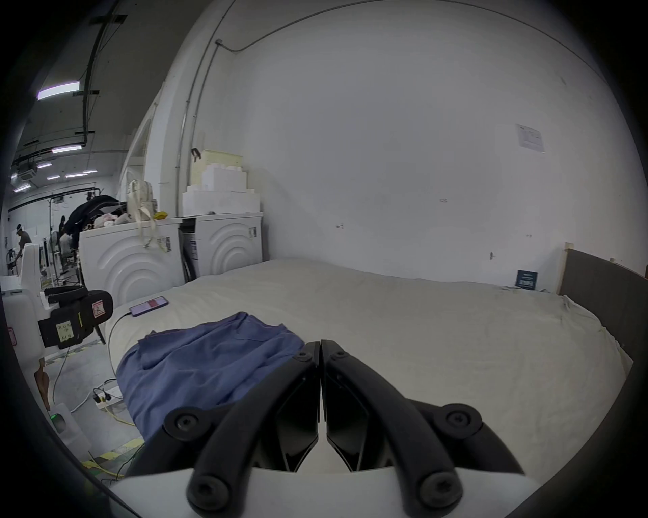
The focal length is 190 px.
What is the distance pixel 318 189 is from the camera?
1284 millimetres

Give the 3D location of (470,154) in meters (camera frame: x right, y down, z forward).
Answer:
(0.858, -0.615, 0.793)

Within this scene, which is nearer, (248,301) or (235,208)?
(248,301)

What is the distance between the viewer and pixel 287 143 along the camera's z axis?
1321mm

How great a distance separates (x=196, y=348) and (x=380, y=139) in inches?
53.11

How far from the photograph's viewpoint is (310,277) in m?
0.982

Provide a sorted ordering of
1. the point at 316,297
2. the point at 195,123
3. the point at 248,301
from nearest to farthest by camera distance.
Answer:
the point at 248,301 < the point at 316,297 < the point at 195,123

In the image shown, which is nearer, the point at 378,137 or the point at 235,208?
the point at 378,137

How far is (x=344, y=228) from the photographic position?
4.117 ft

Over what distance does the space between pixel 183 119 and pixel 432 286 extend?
2.527m

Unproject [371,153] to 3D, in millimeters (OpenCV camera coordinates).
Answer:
(297, -667, 1071)

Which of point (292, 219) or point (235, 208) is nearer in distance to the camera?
point (235, 208)

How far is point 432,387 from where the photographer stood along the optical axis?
0.987ft

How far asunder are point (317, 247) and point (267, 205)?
0.576 meters

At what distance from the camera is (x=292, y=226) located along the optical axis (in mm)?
1441

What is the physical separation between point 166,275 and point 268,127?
1.411 metres

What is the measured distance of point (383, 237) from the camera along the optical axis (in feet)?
3.768

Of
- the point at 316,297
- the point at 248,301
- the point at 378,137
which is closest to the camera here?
the point at 248,301

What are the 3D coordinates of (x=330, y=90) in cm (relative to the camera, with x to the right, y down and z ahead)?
(4.5, -127.2, 107.0)

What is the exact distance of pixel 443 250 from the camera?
0.988m

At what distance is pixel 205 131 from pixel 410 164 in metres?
2.034

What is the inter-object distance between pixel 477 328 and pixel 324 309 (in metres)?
0.542

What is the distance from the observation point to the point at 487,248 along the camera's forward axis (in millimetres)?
857
